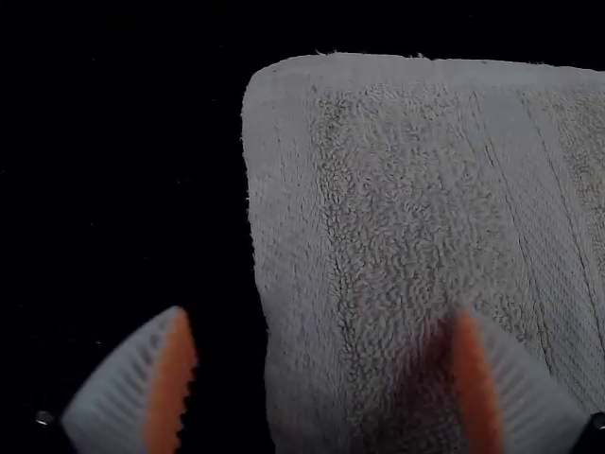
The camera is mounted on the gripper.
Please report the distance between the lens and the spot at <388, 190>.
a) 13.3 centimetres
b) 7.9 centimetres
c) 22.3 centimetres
a
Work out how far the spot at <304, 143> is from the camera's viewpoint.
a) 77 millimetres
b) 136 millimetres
b
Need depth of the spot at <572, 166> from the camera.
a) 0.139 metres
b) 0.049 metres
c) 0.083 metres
a
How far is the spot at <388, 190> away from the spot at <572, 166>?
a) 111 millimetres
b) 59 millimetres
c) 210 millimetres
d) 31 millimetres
b
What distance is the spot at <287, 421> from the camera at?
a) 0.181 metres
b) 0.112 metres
b
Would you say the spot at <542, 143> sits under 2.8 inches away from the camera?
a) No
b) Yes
a
